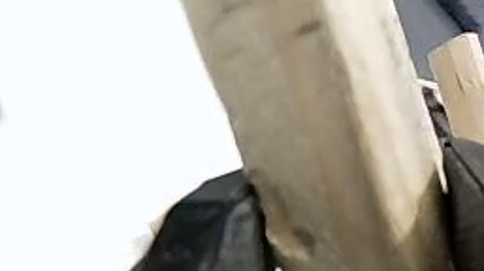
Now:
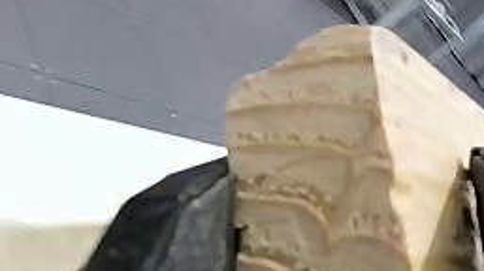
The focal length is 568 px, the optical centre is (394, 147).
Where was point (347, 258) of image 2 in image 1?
moved
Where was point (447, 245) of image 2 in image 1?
moved
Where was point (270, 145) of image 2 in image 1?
moved
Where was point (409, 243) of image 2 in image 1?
moved
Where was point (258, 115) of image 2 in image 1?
moved
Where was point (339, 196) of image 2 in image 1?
moved
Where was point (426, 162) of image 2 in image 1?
moved
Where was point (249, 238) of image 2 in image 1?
moved
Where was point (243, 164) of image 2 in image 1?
moved
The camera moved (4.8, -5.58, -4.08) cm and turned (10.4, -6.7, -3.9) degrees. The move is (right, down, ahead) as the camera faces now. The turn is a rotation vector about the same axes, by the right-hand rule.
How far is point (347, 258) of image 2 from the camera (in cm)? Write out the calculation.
In image 1: it moved, so can't triangulate
Depth by eye ≈ 7.6 cm
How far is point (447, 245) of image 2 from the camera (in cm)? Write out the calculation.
In image 1: it moved, so can't triangulate
Depth by eye ≈ 8.0 cm
